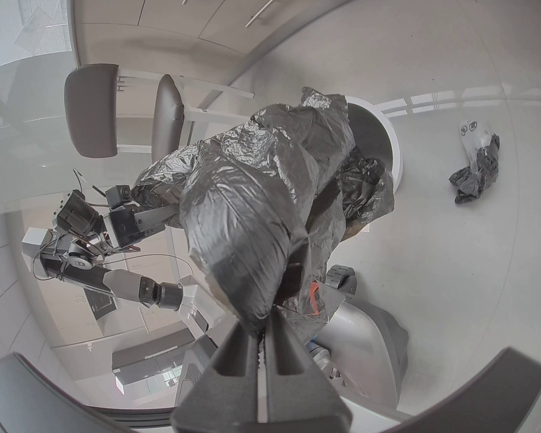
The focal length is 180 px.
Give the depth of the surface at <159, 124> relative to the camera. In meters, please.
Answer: 0.439
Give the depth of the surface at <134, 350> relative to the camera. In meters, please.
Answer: 2.375
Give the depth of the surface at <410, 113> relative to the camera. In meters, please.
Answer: 0.352
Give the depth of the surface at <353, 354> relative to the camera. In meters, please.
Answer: 0.316
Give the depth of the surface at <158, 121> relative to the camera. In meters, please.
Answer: 0.445
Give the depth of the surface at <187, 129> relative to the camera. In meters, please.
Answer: 0.400
